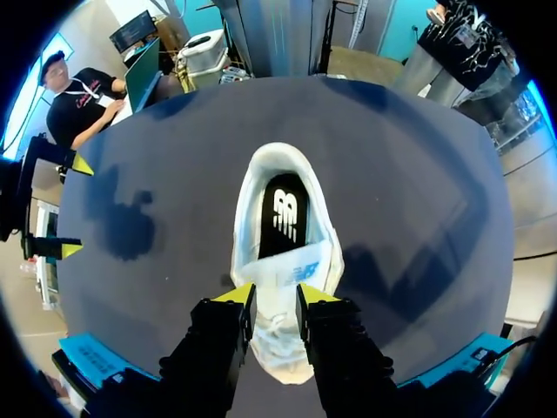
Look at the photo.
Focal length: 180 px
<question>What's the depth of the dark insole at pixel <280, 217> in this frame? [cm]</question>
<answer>Approx. 21.5 cm</answer>
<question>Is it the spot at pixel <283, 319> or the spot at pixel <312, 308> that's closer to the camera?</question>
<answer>The spot at pixel <312, 308></answer>
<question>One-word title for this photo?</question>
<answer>Shoe</answer>
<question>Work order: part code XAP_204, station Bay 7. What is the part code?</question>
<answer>The part code is XAP_204.</answer>
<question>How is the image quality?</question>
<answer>Bright, slightly soft, with fisheye distortion</answer>
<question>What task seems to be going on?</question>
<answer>A robot gripper seems to be handling a white shoe on a table.</answer>
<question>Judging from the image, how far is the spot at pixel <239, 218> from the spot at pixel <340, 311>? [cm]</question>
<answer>Approx. 12.6 cm</answer>
